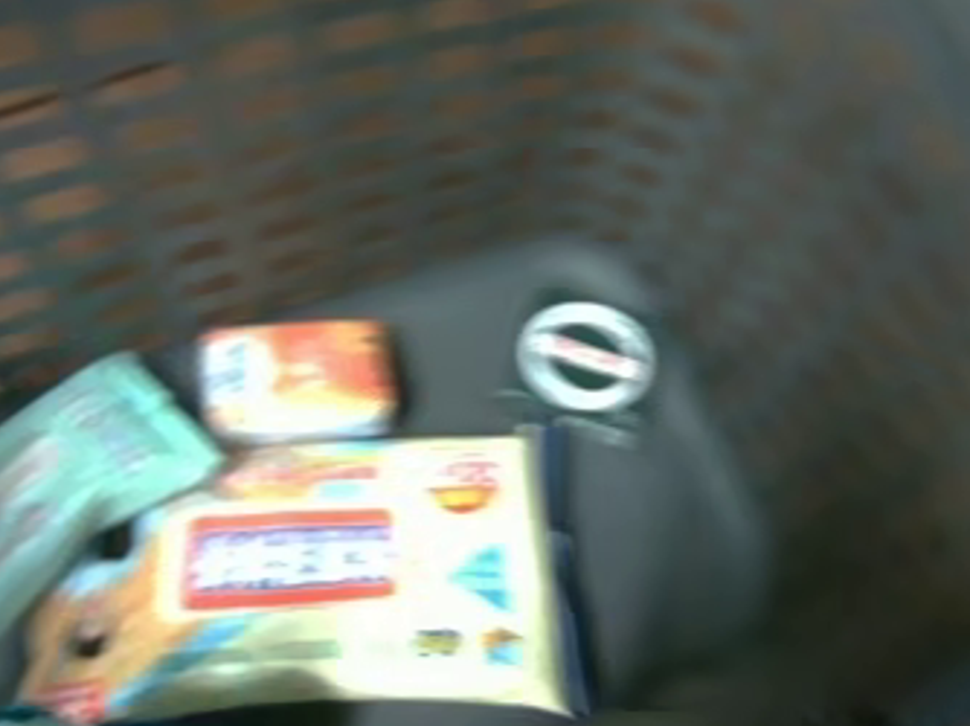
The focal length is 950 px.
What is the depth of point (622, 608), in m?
0.434
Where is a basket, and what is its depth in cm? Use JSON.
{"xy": [45, 164], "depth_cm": 30.3}
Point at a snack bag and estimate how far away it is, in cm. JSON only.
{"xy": [335, 582], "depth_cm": 37.7}
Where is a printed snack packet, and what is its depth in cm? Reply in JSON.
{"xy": [103, 451], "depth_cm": 36.6}
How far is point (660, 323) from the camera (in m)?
0.482
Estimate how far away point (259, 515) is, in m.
0.386
